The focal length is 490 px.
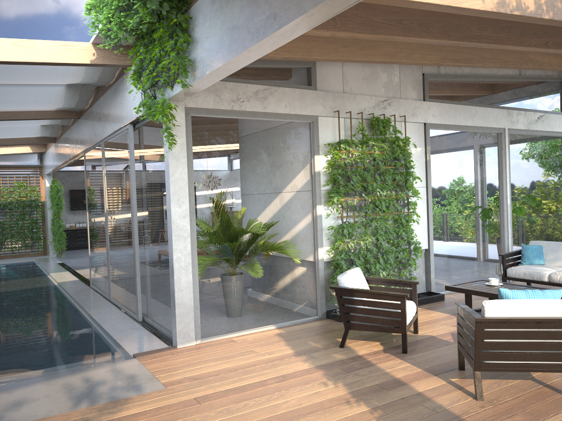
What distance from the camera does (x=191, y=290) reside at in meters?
5.42

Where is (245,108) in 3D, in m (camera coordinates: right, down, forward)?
(-0.43, -1.21, 5.76)

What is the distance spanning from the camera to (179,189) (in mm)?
5340

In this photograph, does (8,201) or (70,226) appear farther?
(70,226)

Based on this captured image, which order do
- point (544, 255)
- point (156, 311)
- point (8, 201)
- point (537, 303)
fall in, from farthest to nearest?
point (8, 201)
point (544, 255)
point (156, 311)
point (537, 303)

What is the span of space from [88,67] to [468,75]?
19.1 feet

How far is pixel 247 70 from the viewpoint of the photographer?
5.85 m

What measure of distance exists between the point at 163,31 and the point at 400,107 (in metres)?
3.76

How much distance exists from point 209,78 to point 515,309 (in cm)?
317

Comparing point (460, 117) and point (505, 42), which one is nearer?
point (505, 42)

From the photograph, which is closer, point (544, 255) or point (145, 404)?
point (145, 404)

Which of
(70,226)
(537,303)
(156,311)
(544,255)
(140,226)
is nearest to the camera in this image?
(537,303)

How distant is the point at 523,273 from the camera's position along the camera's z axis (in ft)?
23.9

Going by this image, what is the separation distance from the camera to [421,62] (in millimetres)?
6606

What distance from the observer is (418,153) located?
288 inches

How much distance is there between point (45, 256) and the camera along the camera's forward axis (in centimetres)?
1664

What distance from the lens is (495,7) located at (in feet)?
15.2

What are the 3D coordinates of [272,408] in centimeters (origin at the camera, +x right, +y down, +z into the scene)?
(-6, 150, 369)

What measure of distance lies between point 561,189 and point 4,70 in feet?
31.4

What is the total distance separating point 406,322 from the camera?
4.86 m

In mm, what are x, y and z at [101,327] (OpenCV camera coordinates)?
(-2421, 1583, 6576)

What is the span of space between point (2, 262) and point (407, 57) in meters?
14.2

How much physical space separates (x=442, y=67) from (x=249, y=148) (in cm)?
370
